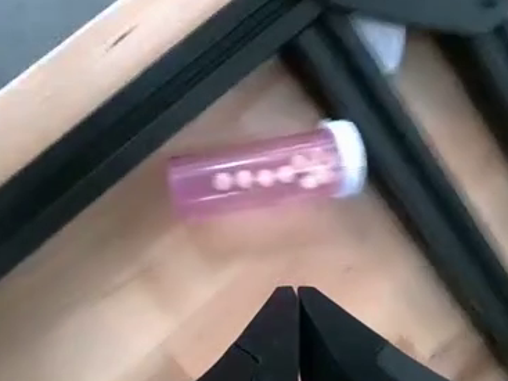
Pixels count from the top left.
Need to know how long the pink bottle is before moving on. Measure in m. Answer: about 0.068 meters
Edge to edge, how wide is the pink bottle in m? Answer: about 0.022 meters
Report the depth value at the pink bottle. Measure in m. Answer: about 0.155 meters
